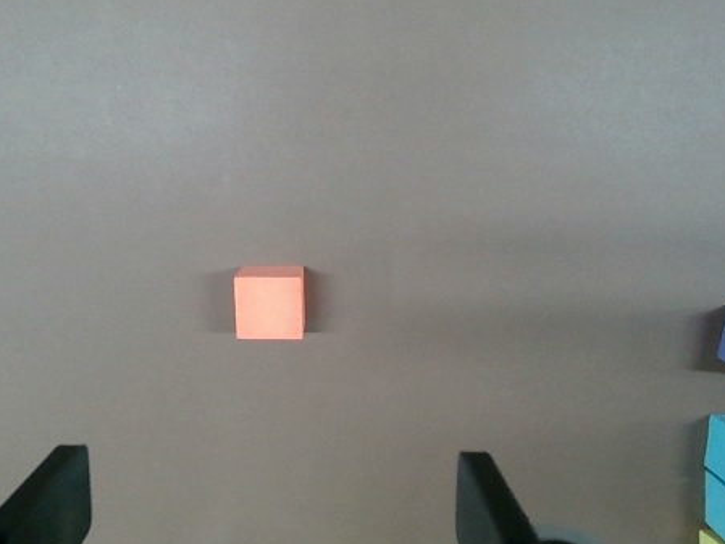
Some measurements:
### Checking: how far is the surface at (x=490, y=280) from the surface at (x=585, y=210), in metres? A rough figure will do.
Best guess: 0.12 m.

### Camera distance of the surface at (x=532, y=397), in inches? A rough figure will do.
It's 27 in away.

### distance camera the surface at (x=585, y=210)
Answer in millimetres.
Maybe 640 mm.

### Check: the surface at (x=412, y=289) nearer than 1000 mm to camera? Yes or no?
Yes

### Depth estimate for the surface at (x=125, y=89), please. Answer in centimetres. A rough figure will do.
That's 59 cm.

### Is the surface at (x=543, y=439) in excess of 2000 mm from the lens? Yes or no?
No

